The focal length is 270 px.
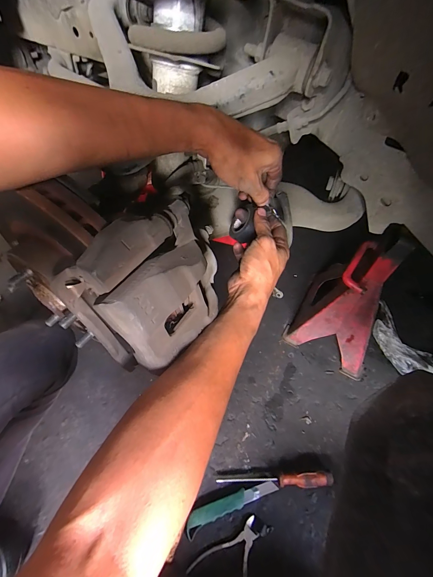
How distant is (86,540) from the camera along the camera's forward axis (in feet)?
0.587

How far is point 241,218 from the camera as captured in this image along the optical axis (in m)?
0.407

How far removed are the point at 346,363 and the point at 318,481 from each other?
0.266 metres

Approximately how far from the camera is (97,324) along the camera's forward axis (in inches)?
10.87

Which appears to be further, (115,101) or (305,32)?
(305,32)

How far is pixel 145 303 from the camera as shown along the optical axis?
24.0 cm

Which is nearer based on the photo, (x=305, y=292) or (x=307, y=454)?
(x=307, y=454)

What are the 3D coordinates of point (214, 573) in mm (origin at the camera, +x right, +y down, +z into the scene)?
(-3, 488, 460)

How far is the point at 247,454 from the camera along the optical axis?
57.7cm

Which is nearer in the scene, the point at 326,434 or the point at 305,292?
the point at 326,434

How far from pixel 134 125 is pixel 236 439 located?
1.985 feet

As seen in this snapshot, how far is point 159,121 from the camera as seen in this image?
0.789 feet

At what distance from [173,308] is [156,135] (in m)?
0.162

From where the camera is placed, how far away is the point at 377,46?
0.286m

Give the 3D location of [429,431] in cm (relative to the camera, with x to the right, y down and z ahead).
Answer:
(16.8, 11.3, 21.2)

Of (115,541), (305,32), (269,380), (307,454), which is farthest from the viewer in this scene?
(269,380)

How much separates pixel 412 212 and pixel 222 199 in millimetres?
299

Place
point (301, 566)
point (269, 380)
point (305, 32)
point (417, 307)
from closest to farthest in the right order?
1. point (305, 32)
2. point (301, 566)
3. point (269, 380)
4. point (417, 307)

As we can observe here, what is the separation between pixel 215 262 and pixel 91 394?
0.516 m

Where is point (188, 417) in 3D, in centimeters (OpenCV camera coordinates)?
(-2.4, 11.1, 23.2)

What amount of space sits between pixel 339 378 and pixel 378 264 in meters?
0.318

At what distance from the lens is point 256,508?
20.59 inches

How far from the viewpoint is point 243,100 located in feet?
1.027
